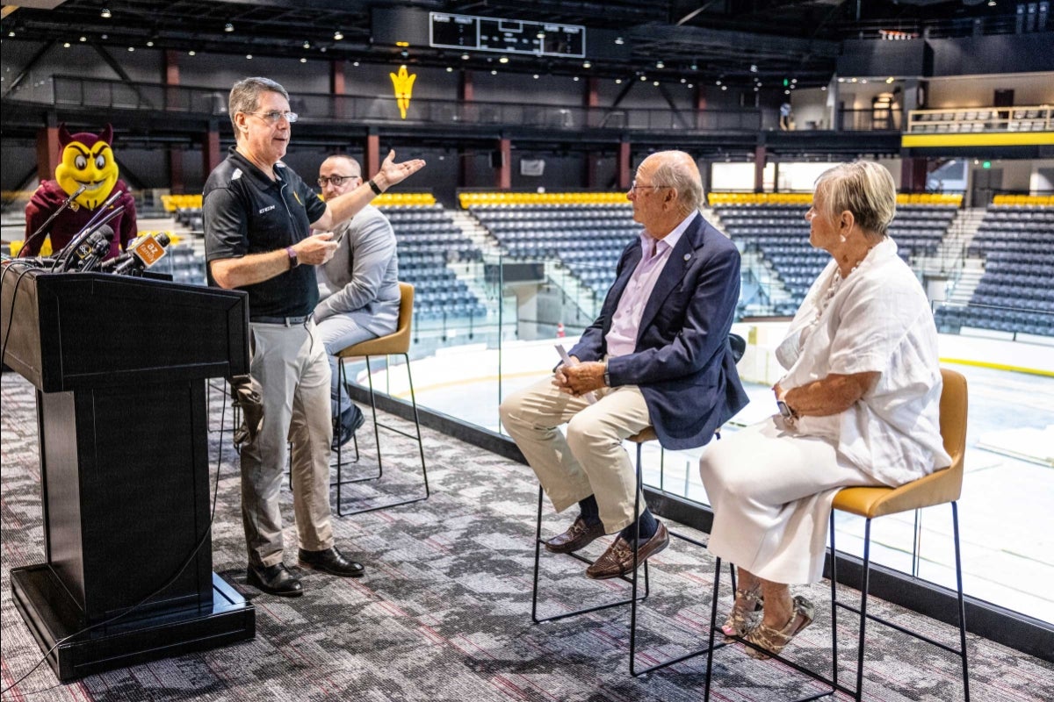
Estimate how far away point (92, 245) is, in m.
2.512
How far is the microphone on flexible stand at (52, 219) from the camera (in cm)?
276.4
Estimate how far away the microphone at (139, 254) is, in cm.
244.1
